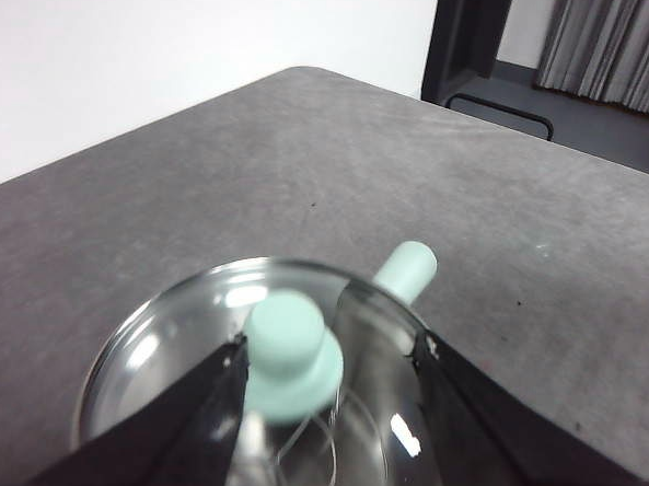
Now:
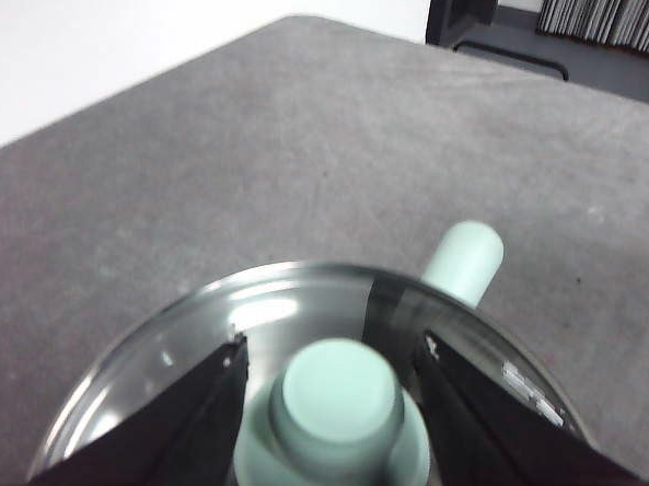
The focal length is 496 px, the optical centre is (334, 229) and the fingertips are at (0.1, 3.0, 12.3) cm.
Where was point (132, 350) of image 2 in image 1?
[145, 315]
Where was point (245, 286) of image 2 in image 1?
[237, 277]
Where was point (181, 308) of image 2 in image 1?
[184, 286]
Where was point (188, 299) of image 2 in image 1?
[191, 280]
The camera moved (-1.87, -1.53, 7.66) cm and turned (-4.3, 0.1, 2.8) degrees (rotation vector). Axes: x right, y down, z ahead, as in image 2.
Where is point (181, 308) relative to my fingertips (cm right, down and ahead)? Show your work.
Match in image 1: (184, 286)
Lens distortion: small
Corrected for the turn = (184, 286) rotated by (4.3, -0.1, -2.8) degrees = (186, 256)
Disparity in y = 256 - 308 = -52 px
Pixels from centre = 256 - 229 = 27 px
Depth = (focal length * move down - pixels from centre * move ahead) / disparity = (496 * (-1.53) - 27 * 7.66) / (-52) = (-758.88 - 206.82) / (-52) = -965.7 / (-52) = 18.6 cm
Right of the camera = (x - centre x) * depth / focal length = (181 - 334) * 18.6 / 496 = -5.7 cm
Down from the camera = (y - centre y) * depth / focal length = (308 - 229) * 18.6 / 496 = 3.0 cm
From the fingertips = (right, down, depth) - fingertips = (-5.7, 3.0, 18.6) - (0.1, 3.0, 12.3) = (-5.8, 0.0, 6.3) cm
Would the fingertips close on that exact spot? no
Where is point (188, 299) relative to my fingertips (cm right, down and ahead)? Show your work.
Match in image 1: (191, 280)
Lens distortion: small
Corrected for the turn = (191, 280) rotated by (4.3, -0.1, -2.8) degrees = (193, 250)
Disparity in y = 250 - 299 = -49 px
Pixels from centre = 250 - 229 = 21 px
Depth = (focal length * move down - pixels from centre * move ahead) / disparity = (496 * (-1.53) - 21 * 7.66) / (-49) = (-758.88 - 160.86) / (-49) = -919.74 / (-49) = 18.8 cm
Right of the camera = (x - centre x) * depth / focal length = (188 - 334) * 18.8 / 496 = -5.5 cm
Down from the camera = (y - centre y) * depth / focal length = (299 - 229) * 18.8 / 496 = 2.7 cm
From the fingertips = (right, down, depth) - fingertips = (-5.5, 2.7, 18.8) - (0.1, 3.0, 12.3) = (-5.6, -0.3, 6.5) cm
Would the fingertips close on that exact spot? no
